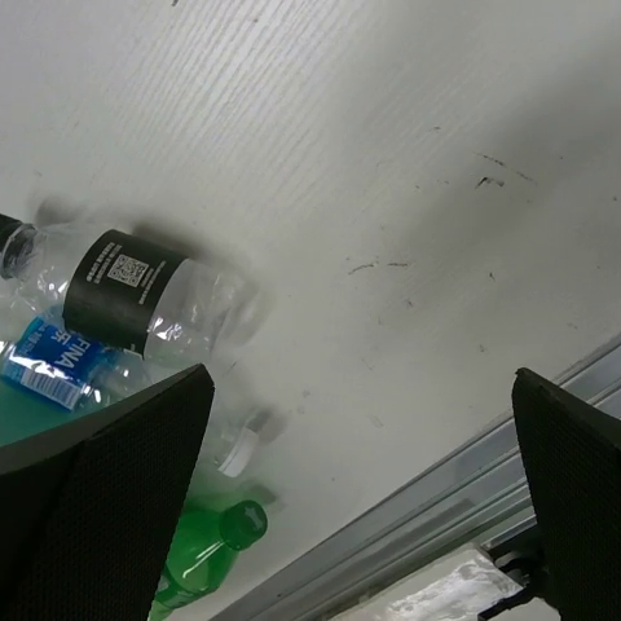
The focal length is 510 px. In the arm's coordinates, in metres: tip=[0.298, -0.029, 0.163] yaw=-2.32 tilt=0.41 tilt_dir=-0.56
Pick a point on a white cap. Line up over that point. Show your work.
White cap: pixel (245, 446)
Where the gripper would land: (393, 220)
Offset right in the picture ~ -0.098 m
Offset up in the picture ~ -0.158 m
Picture right, in the arm's axes = (cos(yaw), sin(yaw)) = (cos(-2.32), sin(-2.32)) = (-0.681, -0.732)
Picture up, in the arm's axes = (-sin(yaw), cos(yaw)) = (0.732, -0.681)
Move = offset right * picture right + offset up * picture up = -0.098 * (-0.681, -0.732) + (-0.158) * (0.732, -0.681) = (-0.049, 0.179) m
New position = tip + move = (0.298, -0.029) + (-0.049, 0.179) = (0.249, 0.150) m
Length of the move = sqrt((-0.049)**2 + 0.179**2) = 0.186 m
Lined up before moving (within 0.02 m)? 0.186 >= 0.02, so no
